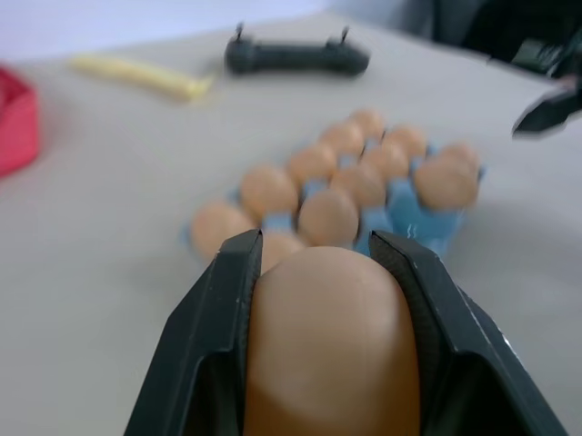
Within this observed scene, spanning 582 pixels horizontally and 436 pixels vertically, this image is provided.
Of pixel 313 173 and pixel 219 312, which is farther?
pixel 313 173

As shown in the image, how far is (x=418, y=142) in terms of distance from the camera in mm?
341

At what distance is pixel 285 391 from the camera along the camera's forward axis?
0.06 m

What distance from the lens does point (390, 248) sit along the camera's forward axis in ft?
0.28

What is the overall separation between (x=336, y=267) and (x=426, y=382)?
28mm

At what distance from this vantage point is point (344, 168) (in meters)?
0.31

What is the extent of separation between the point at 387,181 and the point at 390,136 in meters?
0.07

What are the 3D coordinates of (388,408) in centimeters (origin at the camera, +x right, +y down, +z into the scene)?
(1.7, 3.3, 6.3)

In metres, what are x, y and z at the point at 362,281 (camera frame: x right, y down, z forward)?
(0.015, 0.013, 0.075)

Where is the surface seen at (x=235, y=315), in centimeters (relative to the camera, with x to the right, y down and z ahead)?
(-1.0, 1.7, 6.3)

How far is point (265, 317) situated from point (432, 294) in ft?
0.11

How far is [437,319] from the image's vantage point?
6.2 cm

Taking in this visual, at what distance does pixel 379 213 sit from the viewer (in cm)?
27.7

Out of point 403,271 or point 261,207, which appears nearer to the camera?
point 403,271

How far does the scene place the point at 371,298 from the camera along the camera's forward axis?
71mm

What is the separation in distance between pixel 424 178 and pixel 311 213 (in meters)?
0.10

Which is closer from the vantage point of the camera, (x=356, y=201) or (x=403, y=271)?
(x=403, y=271)

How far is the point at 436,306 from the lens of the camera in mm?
64

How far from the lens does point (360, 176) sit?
0.29 meters
